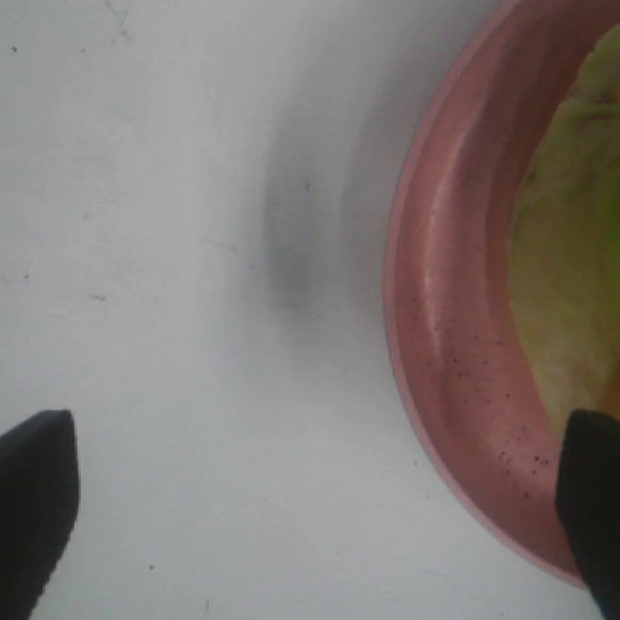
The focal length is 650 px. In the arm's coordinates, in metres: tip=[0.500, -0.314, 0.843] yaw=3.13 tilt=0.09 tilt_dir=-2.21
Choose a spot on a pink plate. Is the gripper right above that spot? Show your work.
Pink plate: pixel (462, 375)
Going straight down, the gripper lands at: (302, 303)
Error right in the picture ≈ 0.049 m
Error up in the picture ≈ -0.019 m
Picture right, in the arm's axes = (cos(yaw), sin(yaw)) = (cos(3.13), sin(3.13)) = (-1.000, 0.012)
Picture up, in the arm's axes = (-sin(yaw), cos(yaw)) = (-0.012, -1.000)
Move = error right × picture right + error up × picture up = 0.049 × (-1.000, 0.012) + (-0.019) × (-0.012, -1.000) = (-0.049, 0.020) m
Target = tip + move = (0.500, -0.314) + (-0.049, 0.020) = (0.451, -0.294) m
Distance to move = √((-0.049)² + 0.020²) = 0.053 m
Lined up (within 0.02 m)? 0.053 ≥ 0.02, so no
